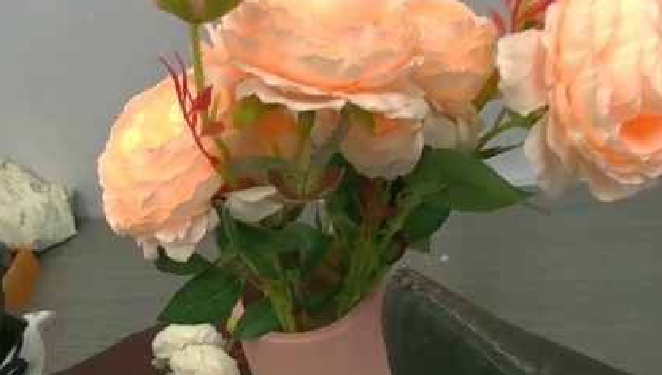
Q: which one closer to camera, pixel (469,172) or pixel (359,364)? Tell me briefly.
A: Pixel (469,172), I think.
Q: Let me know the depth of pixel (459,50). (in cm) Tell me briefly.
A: Approximately 24.5 cm.
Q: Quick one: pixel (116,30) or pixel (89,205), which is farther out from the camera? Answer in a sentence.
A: My answer is pixel (89,205).
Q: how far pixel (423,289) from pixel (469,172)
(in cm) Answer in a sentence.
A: It's about 12.5 cm.
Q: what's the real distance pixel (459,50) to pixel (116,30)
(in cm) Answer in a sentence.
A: They're about 63.0 cm apart.
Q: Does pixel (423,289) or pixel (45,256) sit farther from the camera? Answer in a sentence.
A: It's pixel (45,256).
